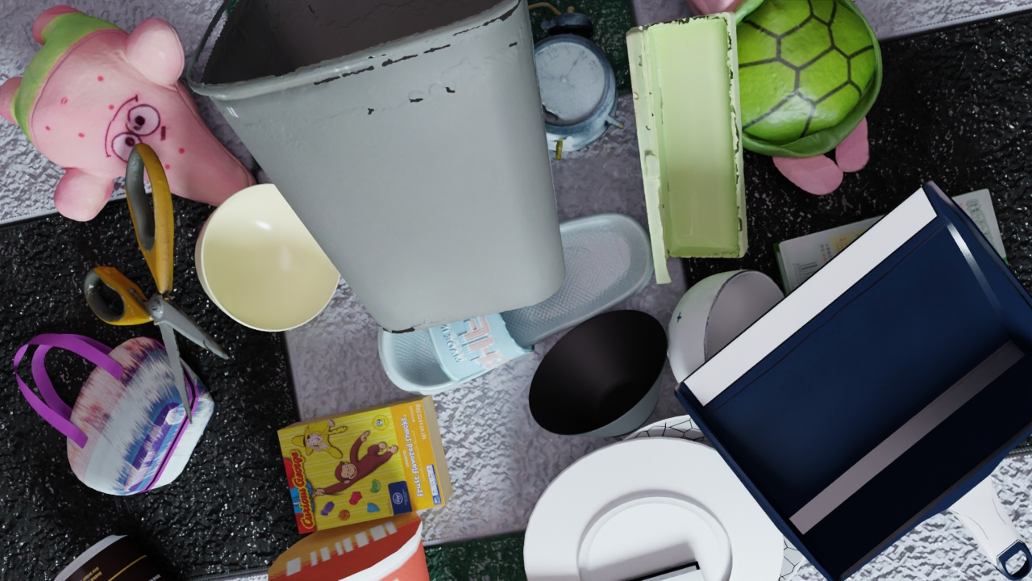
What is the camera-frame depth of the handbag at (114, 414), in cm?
64.9
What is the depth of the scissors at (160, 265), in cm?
59.1
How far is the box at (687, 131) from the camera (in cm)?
55.9
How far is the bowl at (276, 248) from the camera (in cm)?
61.8
